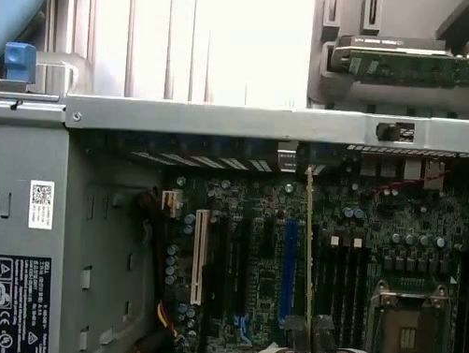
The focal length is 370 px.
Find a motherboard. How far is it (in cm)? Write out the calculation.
Position in the image: (392, 226)
Edges: (166, 262), (460, 262)
Span in pixels = 460 - 166 = 294 px
Physical span ~ 27.3 cm
Distance from the camera = focal length * physical span / span in pixels = 370 * 27.3 / 294 = 34.4 cm
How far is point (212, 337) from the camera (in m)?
0.348
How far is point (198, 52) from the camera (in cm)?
35.6
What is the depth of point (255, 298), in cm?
34.7
